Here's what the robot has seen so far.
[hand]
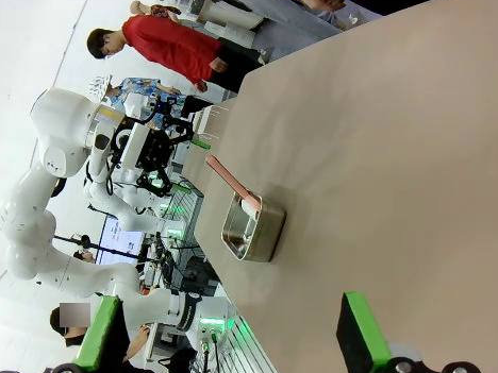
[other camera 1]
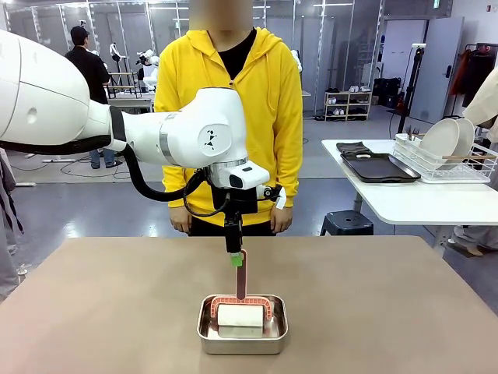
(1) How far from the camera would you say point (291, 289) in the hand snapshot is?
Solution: 60.2 cm
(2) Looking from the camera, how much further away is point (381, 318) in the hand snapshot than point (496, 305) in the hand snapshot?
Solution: 12.8 cm
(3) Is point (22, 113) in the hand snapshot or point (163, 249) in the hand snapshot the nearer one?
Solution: point (163, 249) in the hand snapshot
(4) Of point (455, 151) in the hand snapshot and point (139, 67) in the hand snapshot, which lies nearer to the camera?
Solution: point (455, 151) in the hand snapshot
